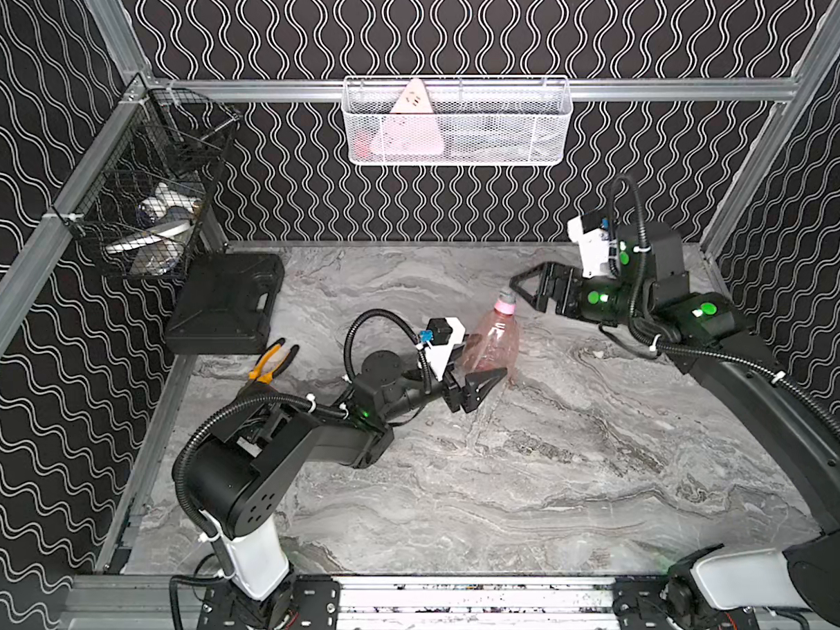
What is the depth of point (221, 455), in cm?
49.6
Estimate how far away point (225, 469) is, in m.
0.486
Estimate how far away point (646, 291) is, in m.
0.564
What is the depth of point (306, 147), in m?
1.080
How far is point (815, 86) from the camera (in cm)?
92.5
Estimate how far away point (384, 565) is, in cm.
80.1
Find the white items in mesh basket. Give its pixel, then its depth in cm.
(157, 245), 75.2 cm
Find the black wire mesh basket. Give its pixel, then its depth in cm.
(140, 213), 86.0 cm
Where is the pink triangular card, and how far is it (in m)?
(412, 128), 0.899 m
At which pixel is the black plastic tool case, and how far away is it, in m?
(222, 302), 1.058 m
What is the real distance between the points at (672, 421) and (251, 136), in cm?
98.9
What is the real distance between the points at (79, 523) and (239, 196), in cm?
70.0
